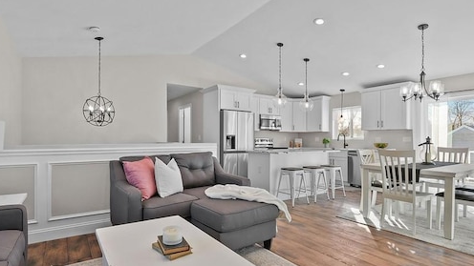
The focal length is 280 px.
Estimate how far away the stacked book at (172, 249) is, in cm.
160.0
